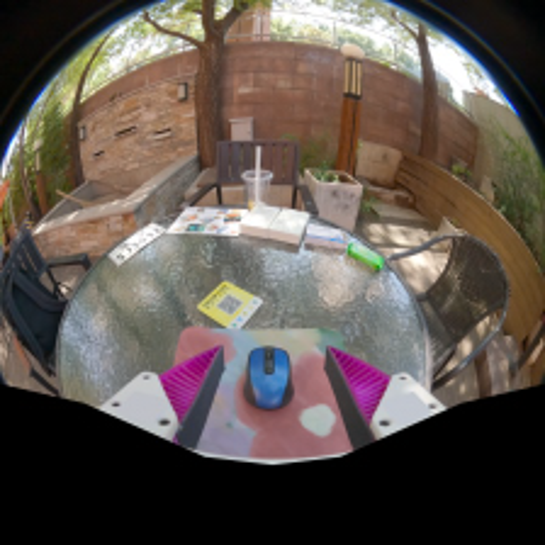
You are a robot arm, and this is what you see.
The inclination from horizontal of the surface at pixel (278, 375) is 9°.
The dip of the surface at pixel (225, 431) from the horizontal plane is 0°.
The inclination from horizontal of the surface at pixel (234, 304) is 1°.
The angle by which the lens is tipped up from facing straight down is 46°.
